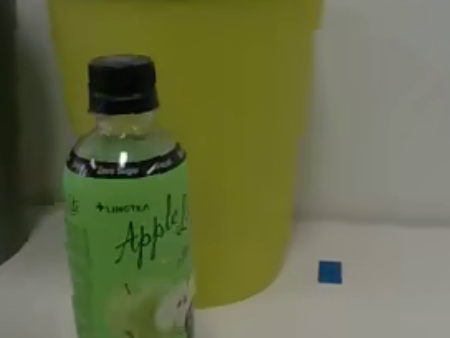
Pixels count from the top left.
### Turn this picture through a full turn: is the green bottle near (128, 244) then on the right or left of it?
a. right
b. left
b.

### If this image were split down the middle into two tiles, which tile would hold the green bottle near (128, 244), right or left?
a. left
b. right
a.

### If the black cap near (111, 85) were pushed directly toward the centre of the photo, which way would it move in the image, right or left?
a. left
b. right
b.

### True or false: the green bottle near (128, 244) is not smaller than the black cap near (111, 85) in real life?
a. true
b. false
a.

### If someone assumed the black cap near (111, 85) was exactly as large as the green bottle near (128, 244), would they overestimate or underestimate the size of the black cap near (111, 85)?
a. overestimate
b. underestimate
a.

